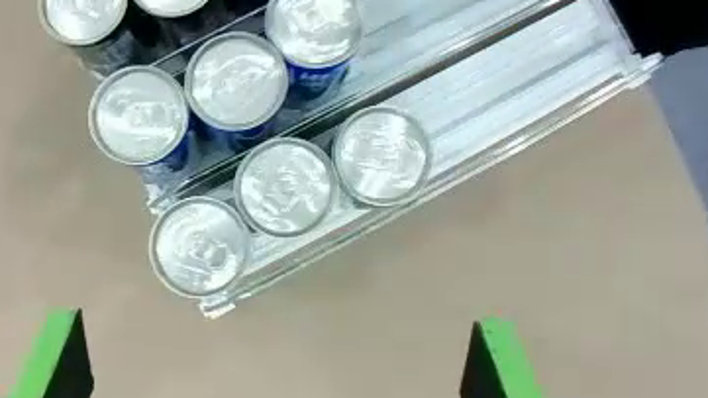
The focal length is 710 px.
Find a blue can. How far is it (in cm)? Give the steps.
Location: (312, 10)
Edges: (280, 48), (359, 19)
Apparent size = √((359 − 280)² + (48 − 19)²) = 84 px
Physical size ≈ 4.5 cm
Depth = focal length × physical size ÷ apparent size = 710 × 4.5 ÷ 84 = 38.0 cm
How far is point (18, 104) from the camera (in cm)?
50.6
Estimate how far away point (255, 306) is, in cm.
48.9
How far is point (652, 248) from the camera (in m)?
0.49
